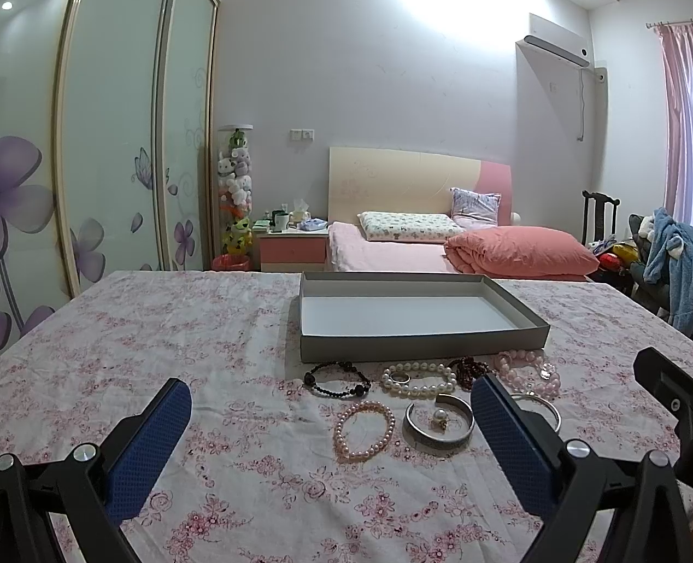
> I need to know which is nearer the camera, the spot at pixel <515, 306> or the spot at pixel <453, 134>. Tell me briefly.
That would be the spot at pixel <515, 306>.
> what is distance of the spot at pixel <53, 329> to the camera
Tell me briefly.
Depth: 0.35 m.
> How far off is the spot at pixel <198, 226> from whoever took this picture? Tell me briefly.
About 2.10 m from the camera.
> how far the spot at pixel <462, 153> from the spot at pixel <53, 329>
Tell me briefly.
2.66 m or so.
